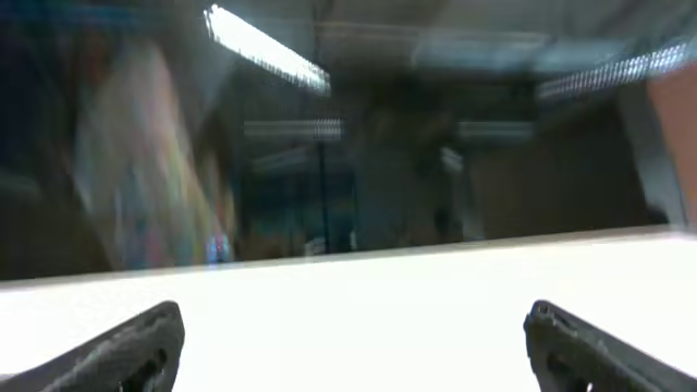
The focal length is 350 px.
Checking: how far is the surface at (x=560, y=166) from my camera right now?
about 159cm
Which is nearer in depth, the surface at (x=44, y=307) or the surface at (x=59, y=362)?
the surface at (x=59, y=362)
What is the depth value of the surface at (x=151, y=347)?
about 8cm
